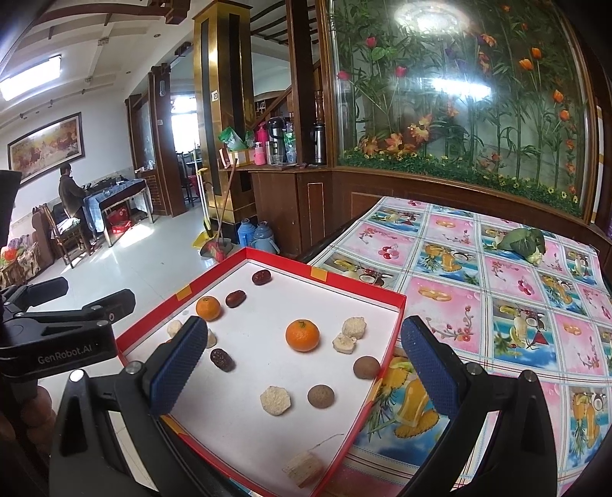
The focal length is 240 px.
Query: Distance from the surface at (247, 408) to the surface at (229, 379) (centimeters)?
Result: Around 4 cm
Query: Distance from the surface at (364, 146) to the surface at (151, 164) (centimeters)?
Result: Around 351 cm
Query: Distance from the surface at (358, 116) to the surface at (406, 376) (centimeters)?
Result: Around 150 cm
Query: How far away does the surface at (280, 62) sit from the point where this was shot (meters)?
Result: Around 3.58 m
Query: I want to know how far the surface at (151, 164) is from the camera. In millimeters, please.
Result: Around 3138 mm
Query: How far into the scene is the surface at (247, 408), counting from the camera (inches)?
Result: Around 7 in
